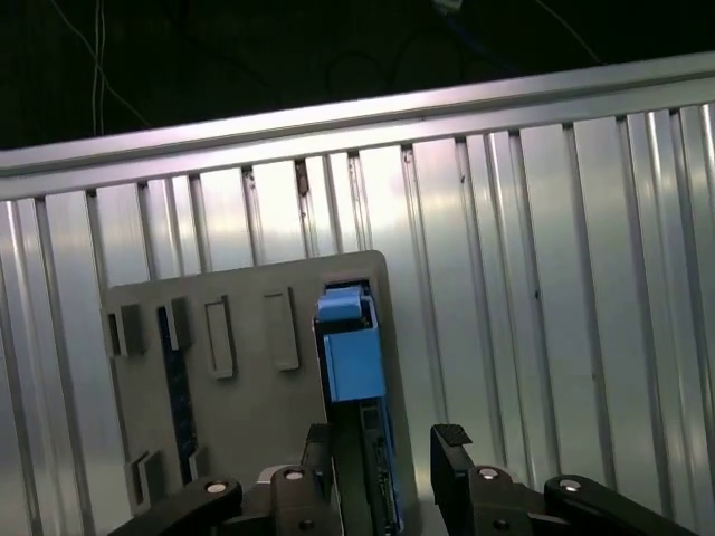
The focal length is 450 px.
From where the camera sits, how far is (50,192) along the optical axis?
333 mm

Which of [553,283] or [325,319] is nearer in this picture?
[325,319]

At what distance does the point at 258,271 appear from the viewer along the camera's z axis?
32.3 centimetres

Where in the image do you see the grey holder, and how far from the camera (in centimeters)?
[247, 381], 32.4 centimeters

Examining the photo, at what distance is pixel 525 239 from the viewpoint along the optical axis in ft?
1.08

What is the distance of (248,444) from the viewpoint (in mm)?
327

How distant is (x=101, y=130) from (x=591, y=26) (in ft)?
4.34

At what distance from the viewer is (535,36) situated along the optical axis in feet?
3.73

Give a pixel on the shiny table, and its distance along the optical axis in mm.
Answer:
(536,280), 332 mm

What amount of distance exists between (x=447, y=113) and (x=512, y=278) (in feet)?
0.44

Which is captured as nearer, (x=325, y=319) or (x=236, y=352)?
(x=325, y=319)

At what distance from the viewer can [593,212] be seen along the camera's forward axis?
0.33 metres

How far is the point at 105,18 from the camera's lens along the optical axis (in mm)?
1176

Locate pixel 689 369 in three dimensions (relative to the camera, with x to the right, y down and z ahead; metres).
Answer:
(0.251, 0.072, 0.328)

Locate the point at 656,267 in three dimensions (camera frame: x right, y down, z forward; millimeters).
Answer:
(225, -4, 328)

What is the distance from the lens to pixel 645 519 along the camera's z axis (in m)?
0.10

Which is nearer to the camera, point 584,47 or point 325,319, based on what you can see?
point 325,319

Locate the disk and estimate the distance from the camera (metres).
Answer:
[355,357], 0.170 metres

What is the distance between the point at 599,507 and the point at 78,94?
4.766ft

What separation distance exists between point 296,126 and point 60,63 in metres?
1.23
